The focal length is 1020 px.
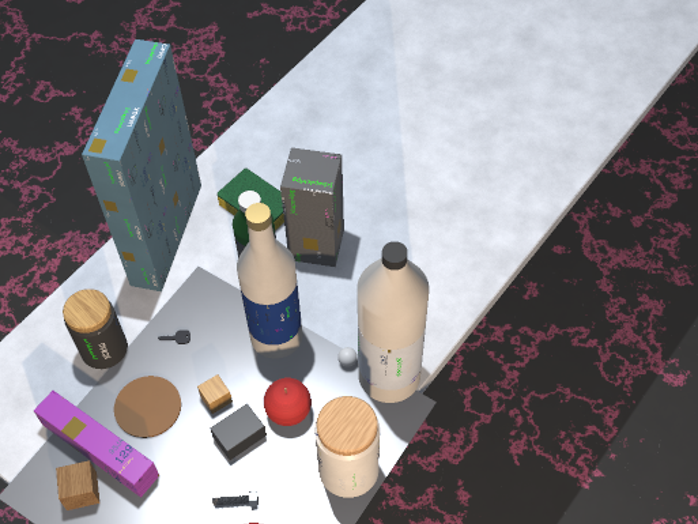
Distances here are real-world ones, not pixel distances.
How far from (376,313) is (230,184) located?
0.465 m

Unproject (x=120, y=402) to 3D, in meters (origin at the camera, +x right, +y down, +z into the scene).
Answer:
(-0.319, 0.195, 1.414)

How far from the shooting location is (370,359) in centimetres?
132.5

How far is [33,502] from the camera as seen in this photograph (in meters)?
1.340

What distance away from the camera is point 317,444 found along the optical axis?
1.241 m

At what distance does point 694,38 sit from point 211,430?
1.089 metres

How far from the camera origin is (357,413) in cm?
123.8

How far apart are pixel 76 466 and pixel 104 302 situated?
218 millimetres

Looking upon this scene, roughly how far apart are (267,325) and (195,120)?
4.668ft

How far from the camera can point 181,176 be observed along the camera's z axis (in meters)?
1.516

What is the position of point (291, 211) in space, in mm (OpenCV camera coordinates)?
(-81, -71, 1437)

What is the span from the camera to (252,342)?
1.451 meters

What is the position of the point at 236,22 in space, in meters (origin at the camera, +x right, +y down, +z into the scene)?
(-0.318, -0.675, 2.886)

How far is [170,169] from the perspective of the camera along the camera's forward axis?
1460 millimetres

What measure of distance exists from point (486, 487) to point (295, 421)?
87.9cm

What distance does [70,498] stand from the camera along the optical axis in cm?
130.4

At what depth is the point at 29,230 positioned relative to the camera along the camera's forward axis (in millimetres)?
2501
